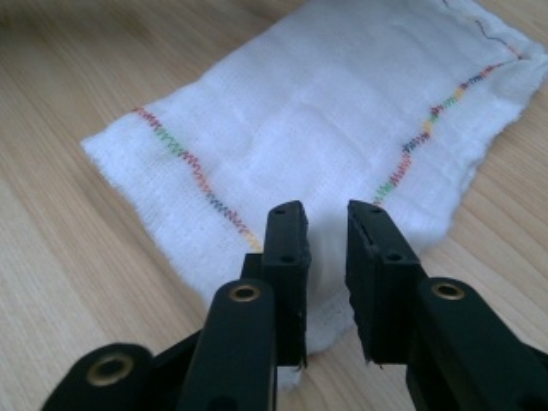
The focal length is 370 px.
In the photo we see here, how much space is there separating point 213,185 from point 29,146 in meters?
0.087

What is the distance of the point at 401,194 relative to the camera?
17.0cm

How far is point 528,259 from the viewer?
162 millimetres

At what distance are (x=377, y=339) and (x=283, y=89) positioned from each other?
0.486ft

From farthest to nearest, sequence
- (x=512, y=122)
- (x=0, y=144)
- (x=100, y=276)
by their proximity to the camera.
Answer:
(x=512, y=122), (x=0, y=144), (x=100, y=276)

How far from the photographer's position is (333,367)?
0.134m

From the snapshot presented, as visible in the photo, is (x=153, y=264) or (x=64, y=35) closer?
(x=153, y=264)

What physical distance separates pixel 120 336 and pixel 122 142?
0.262 feet

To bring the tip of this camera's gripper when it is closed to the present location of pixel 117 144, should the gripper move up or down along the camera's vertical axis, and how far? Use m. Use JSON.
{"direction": "up", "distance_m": 0.033}

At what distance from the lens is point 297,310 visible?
73 mm

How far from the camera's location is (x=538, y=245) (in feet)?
0.544

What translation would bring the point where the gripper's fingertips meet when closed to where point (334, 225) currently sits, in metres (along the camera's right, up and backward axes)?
(0.011, -0.002, -0.045)

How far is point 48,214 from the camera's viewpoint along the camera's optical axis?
0.157 meters

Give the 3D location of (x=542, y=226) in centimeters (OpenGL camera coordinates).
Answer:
(12.9, -1.0, -17.1)

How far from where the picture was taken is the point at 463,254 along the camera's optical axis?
0.161 meters

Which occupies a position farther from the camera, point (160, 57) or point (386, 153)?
point (160, 57)

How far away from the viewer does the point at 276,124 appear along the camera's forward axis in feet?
0.594

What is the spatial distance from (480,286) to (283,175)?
0.097 m

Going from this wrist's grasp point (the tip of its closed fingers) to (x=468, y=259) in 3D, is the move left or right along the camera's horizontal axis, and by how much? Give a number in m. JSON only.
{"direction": "right", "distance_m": 0.071}

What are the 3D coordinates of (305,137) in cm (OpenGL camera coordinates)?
(1.5, 3.2, -17.7)

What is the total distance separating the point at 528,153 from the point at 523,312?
94mm

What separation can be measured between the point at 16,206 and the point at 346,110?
0.155m

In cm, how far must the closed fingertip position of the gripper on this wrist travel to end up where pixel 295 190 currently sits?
5.4

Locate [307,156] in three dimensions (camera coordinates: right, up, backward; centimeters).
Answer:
(1.6, 2.3, -17.2)

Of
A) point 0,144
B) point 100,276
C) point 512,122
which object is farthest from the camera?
point 512,122

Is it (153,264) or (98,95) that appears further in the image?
(98,95)

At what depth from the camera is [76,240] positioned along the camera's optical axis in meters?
0.152
